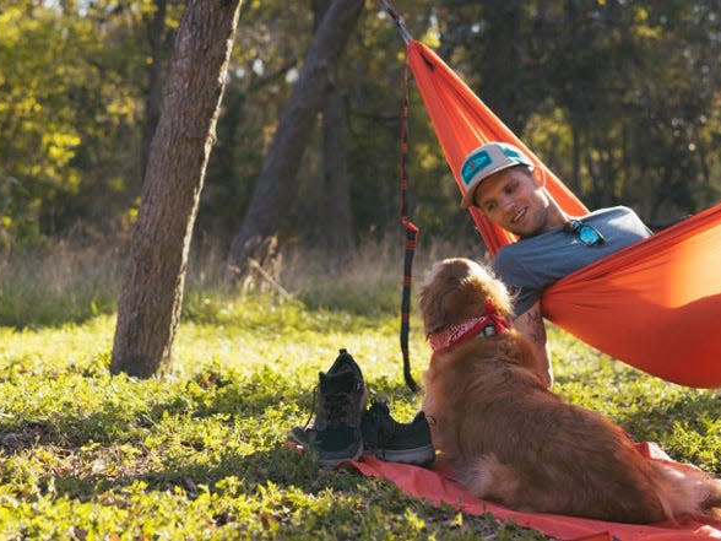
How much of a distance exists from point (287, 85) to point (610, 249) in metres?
18.9

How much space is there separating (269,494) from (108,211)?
19.8m

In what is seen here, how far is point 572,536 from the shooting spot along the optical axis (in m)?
3.40

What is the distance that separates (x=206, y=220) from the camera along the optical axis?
2124cm

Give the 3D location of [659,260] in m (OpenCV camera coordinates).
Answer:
(1.22, -0.04, 4.31)

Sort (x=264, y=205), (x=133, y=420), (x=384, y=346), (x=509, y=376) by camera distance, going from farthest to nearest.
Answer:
(x=264, y=205)
(x=384, y=346)
(x=133, y=420)
(x=509, y=376)

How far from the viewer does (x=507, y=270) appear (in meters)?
4.62

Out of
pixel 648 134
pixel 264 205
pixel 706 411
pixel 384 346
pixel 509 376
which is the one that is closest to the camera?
pixel 509 376

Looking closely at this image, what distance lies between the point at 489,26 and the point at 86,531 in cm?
1619

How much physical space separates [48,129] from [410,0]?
755cm

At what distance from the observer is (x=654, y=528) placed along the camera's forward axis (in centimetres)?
349

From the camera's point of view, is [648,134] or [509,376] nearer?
[509,376]

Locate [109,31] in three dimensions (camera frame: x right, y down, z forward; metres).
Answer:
(-5.67, -5.40, 23.73)

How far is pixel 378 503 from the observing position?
379cm

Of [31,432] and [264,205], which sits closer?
[31,432]

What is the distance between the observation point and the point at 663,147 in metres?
21.0

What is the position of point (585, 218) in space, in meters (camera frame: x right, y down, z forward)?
(1.04, -0.24, 4.87)

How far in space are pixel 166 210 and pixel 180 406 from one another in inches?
44.6

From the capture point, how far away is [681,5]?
18.9m

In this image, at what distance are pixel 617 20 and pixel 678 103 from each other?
2894 mm

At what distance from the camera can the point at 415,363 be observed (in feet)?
26.0

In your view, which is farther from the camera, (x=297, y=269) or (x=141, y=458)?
(x=297, y=269)

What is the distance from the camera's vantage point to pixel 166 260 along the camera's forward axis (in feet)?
18.8
